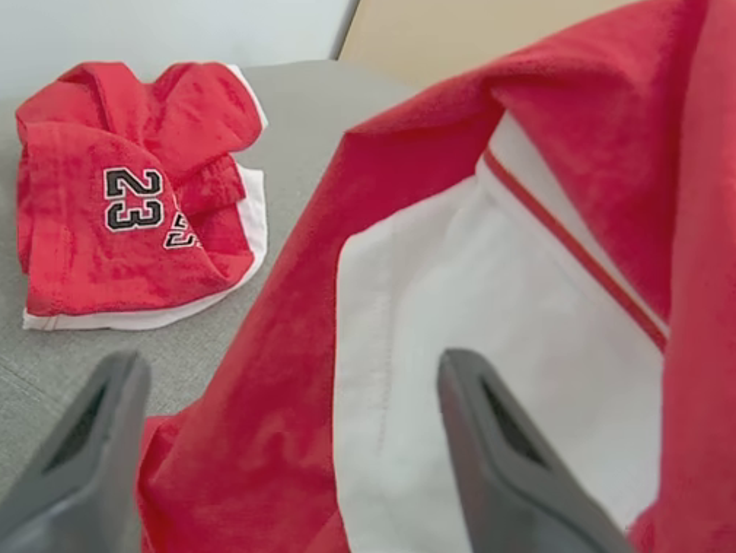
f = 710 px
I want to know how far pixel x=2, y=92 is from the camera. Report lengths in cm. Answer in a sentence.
I'd say 74.6 cm.
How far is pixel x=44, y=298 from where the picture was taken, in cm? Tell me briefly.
Roughly 33.1 cm from the viewpoint.
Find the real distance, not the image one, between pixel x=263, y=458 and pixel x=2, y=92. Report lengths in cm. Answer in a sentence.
The distance is about 66.2 cm.
